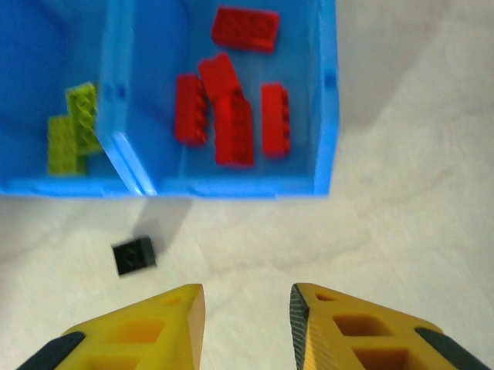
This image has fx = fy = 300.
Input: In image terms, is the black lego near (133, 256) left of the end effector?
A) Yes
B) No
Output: A) Yes
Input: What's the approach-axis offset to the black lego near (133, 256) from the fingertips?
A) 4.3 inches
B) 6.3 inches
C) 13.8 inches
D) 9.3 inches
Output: B) 6.3 inches
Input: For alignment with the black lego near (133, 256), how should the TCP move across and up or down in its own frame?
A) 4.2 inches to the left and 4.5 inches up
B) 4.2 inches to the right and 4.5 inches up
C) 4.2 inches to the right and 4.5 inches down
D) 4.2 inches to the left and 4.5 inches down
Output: D) 4.2 inches to the left and 4.5 inches down
